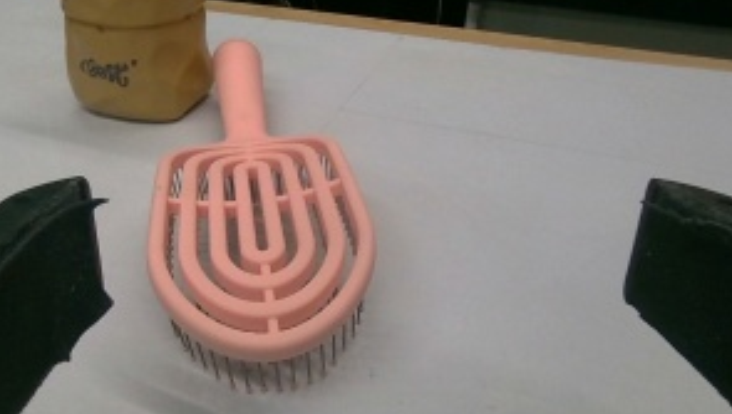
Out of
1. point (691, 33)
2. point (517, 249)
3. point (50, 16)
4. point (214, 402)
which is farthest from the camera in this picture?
point (691, 33)

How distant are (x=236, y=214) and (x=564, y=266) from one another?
0.420ft

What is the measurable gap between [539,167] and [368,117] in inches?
3.94

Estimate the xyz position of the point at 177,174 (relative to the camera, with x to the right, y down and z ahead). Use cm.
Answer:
(-7.6, -1.3, 21.0)

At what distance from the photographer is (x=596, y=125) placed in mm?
318

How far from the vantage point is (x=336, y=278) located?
0.166 meters

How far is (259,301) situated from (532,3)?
1648 mm

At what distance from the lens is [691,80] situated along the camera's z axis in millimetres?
375

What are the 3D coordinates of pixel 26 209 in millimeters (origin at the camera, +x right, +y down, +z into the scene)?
(-48, 0, 72)

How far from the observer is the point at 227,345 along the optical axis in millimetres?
148

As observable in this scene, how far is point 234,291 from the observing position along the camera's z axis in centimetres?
16.1

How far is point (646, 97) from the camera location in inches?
13.84

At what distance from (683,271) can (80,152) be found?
0.276 metres

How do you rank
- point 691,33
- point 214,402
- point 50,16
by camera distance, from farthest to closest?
point 691,33 → point 50,16 → point 214,402

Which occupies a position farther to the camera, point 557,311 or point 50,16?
point 50,16

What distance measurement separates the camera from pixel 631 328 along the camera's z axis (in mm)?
194

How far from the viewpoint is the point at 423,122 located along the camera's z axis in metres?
0.315

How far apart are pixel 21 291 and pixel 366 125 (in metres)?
0.256

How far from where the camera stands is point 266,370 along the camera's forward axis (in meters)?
0.172

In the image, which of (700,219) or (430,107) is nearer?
(700,219)

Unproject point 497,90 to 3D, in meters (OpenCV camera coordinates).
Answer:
(0.084, -0.076, 0.355)

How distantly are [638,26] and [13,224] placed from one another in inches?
68.32

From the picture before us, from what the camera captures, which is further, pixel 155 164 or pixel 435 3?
pixel 435 3
